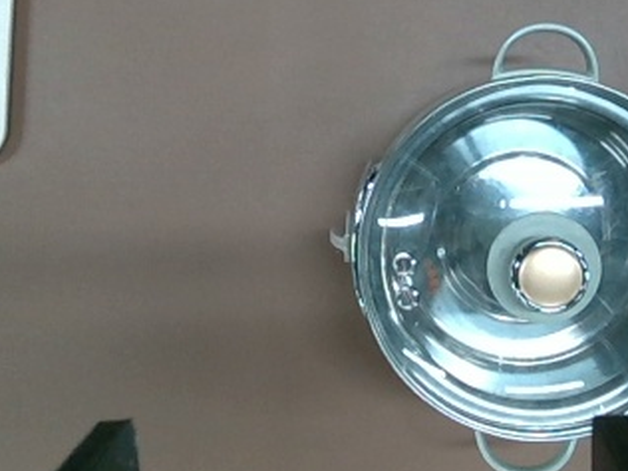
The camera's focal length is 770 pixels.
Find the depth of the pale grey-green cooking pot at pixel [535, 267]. 0.443 m
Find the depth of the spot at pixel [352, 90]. 0.626 m
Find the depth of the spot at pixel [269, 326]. 0.665 m
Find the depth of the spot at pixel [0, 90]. 0.668 m
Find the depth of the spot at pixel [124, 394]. 0.693 m
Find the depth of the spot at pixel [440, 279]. 0.556 m
